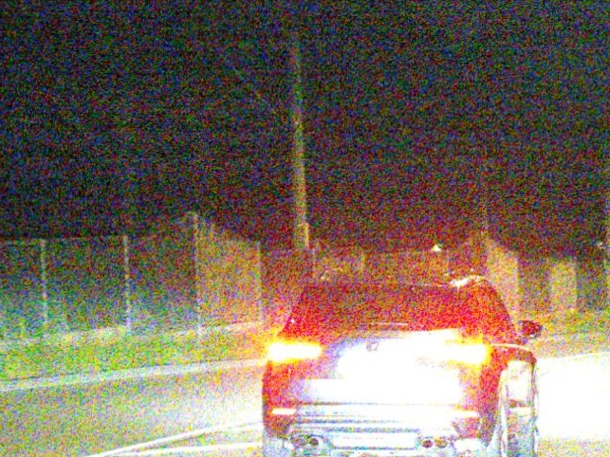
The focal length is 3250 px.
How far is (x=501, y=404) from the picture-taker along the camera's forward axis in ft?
75.2

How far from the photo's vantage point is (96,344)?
51138mm

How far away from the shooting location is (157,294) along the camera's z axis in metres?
55.6

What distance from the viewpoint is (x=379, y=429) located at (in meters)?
22.9

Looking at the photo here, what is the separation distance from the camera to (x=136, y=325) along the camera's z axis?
178ft

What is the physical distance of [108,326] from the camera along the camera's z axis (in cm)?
5324
